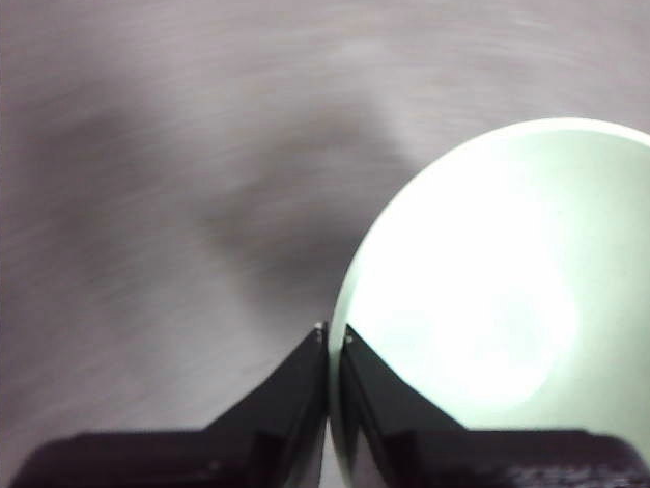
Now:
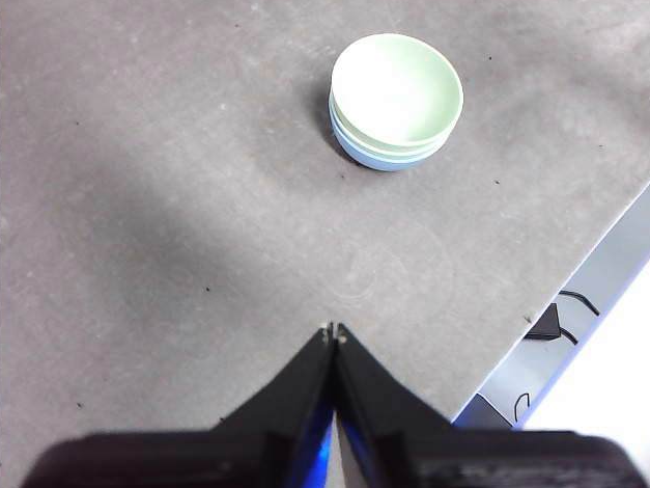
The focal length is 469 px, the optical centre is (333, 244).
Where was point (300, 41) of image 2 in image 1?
out of view
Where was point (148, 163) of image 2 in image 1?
[215, 98]
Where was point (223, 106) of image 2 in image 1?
[354, 44]
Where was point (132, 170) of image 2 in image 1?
[184, 101]
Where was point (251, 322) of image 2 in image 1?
hidden
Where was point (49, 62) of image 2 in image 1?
out of view
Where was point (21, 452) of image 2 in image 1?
out of view
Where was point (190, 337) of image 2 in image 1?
hidden
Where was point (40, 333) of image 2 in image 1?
out of view
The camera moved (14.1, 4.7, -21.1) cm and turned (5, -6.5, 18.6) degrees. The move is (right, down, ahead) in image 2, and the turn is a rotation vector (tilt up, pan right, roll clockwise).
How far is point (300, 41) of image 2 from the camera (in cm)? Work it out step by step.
Same point in image 1: out of view, so can't triangulate
Depth ≈ 61.1 cm
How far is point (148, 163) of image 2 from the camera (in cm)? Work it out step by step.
Same point in image 1: (215, 98)
Lens distortion: small
With the camera's turn undone = (215, 98) rotated by (-5, 6.5, -18.6) degrees = (239, 179)
Shift in x = 239 - 148 = 91 px
Pixels from centre = 239 - 333 = -94 px
Depth = (focal length × move right - pixels from centre × move ahead) / shift = (469 × 14.1 - (-94) × (-21.1)) / 91 = (6612.9 - 1983.4) / 91 = 4629.5 / 91 = 50.9 cm
